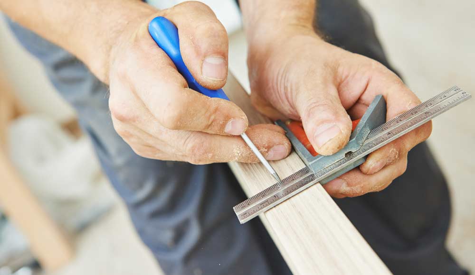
what depth is the metal ruler near 351,158 at
Measure in cm. Roughly is fine. Format: JSON
Answer: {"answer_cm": 32}
what is distance of the spot at pixel 291,232 to the camera
Measure in cm. Roughly is fine. Format: JSON
Answer: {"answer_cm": 30}
Need to know if the spot at pixel 128,160 is further from the camera than the spot at pixel 348,235. Format: JSON
Answer: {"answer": true}
